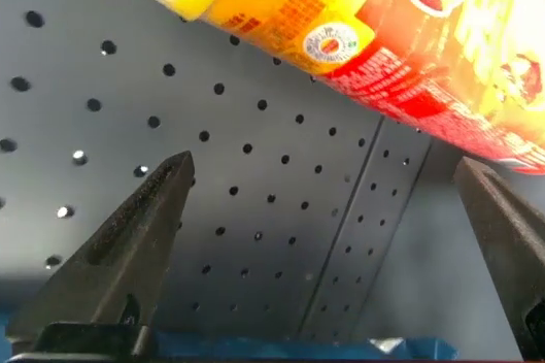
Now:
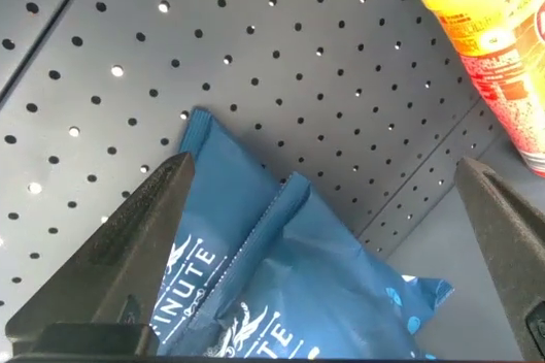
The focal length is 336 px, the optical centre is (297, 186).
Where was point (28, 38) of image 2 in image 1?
out of view
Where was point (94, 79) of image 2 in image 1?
out of view
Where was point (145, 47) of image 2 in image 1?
out of view
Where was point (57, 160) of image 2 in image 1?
out of view
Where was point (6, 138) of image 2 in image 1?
out of view
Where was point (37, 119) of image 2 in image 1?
out of view
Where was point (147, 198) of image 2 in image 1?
on the gripper
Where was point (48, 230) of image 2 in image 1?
out of view
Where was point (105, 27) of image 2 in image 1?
out of view
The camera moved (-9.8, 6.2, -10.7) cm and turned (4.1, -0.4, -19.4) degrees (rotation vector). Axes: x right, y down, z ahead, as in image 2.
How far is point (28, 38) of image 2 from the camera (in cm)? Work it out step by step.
In image 1: out of view, so can't triangulate
Estimated depth ≈ 20.3 cm
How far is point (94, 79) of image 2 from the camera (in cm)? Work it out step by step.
In image 1: out of view, so can't triangulate
Estimated depth ≈ 22.3 cm
